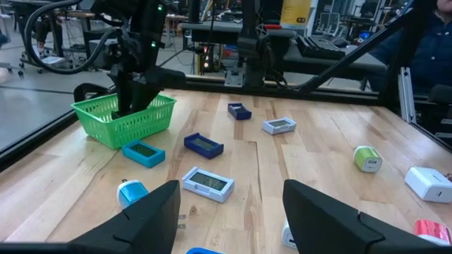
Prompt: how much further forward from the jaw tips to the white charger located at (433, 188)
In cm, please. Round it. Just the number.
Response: 20

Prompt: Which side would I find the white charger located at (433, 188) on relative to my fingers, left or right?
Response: right

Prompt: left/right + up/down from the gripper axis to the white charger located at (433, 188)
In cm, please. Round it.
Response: right by 28; down by 11

